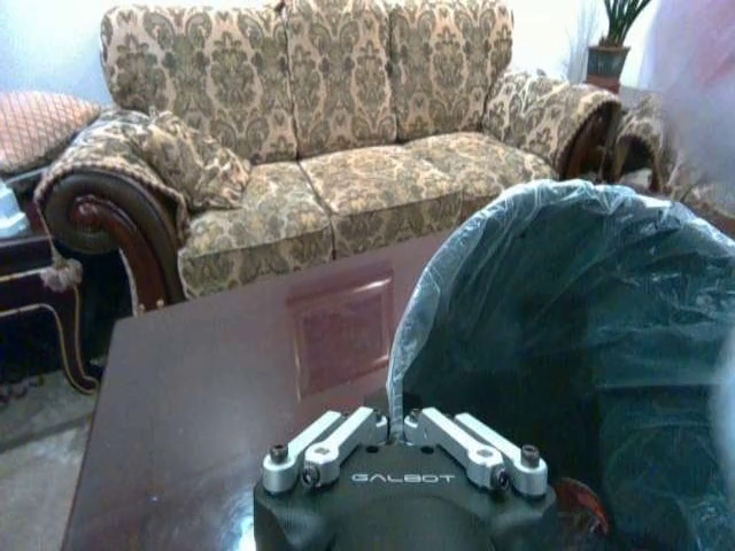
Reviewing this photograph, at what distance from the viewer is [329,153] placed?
1876 mm

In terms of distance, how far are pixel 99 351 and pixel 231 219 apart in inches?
24.92

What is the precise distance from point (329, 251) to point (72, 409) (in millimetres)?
1025

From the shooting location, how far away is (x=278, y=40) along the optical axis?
1.73 m

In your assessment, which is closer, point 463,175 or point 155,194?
point 155,194

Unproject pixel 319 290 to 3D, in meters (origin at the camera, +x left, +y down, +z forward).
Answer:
(0.130, 0.021, 0.914)

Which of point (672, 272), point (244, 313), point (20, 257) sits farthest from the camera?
point (20, 257)

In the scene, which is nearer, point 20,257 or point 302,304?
point 302,304

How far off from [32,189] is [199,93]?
66.3 cm

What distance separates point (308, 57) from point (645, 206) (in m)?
1.77

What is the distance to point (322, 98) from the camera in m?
1.83

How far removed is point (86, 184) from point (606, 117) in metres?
2.10

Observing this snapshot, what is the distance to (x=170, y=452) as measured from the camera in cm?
59.0

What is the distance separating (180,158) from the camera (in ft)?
4.36

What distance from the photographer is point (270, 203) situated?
1424 millimetres

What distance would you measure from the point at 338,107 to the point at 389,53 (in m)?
0.36

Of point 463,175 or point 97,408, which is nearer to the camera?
point 97,408

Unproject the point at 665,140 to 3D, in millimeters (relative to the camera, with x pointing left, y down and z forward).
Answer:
(-1256, -447, 1591)

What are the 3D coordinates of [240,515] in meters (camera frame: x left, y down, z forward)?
(0.183, 0.245, 0.512)

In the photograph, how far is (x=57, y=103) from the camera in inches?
57.46

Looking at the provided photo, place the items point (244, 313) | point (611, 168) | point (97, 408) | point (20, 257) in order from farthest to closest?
point (611, 168), point (20, 257), point (244, 313), point (97, 408)

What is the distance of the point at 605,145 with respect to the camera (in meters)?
1.80

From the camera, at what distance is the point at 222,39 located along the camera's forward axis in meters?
1.63
